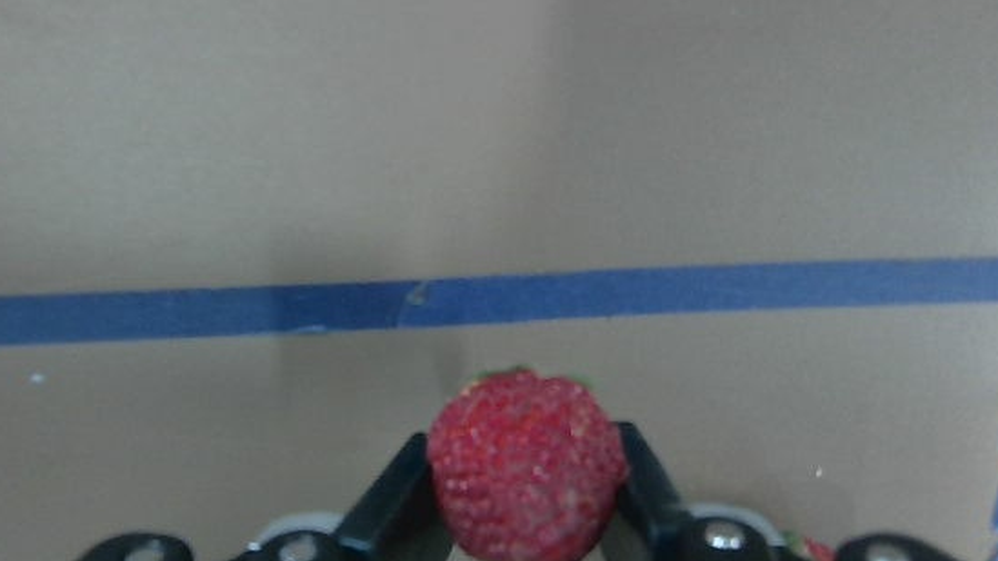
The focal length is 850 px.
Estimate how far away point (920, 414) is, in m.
0.184
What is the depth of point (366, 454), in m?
0.171
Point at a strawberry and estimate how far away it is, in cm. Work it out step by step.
Pixel: (526, 458)
Opposite edges: (429, 437), (614, 498)
Apparent span = √((614 - 429)² + (498 - 437)²) = 195 px
Physical span ≈ 2.9 cm
Depth = focal length × physical span / apparent span = 850 × 2.9 / 195 = 12.6 cm
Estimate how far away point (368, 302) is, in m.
0.161
